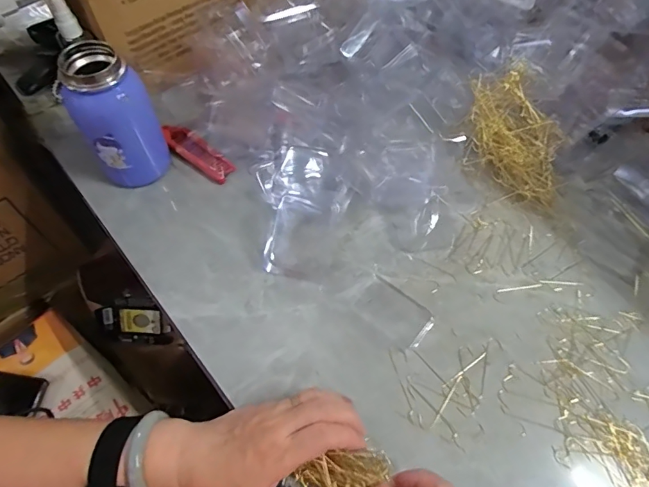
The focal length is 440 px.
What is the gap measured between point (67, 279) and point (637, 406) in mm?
852

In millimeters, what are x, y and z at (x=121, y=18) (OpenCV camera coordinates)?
(-229, -255, 497)

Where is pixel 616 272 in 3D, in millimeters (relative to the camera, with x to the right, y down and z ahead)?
(308, 31, 463)

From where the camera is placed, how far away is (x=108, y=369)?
0.682 meters

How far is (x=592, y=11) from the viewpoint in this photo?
21.99 inches

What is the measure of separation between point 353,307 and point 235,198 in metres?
0.186

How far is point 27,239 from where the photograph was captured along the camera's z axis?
0.695 meters

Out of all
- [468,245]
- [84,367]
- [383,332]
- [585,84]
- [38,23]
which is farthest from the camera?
[84,367]

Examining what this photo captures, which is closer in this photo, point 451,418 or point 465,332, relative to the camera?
point 451,418

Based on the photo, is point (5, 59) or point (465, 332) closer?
point (465, 332)

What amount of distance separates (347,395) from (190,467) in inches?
5.45

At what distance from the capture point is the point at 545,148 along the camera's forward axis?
0.481 m

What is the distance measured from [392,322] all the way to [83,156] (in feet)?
1.344

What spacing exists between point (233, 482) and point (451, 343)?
223mm

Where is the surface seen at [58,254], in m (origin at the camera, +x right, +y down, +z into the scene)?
(-0.448, 0.019, 0.740)

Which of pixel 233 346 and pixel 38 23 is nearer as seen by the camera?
pixel 233 346

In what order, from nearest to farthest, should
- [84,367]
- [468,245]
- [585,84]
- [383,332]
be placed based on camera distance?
1. [383,332]
2. [468,245]
3. [585,84]
4. [84,367]

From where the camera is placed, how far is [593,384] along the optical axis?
396mm

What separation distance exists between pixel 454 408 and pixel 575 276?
199mm

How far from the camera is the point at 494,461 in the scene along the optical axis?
1.191ft

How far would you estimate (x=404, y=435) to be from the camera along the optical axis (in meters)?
0.370

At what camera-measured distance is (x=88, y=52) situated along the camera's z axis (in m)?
0.409

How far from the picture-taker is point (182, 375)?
782mm
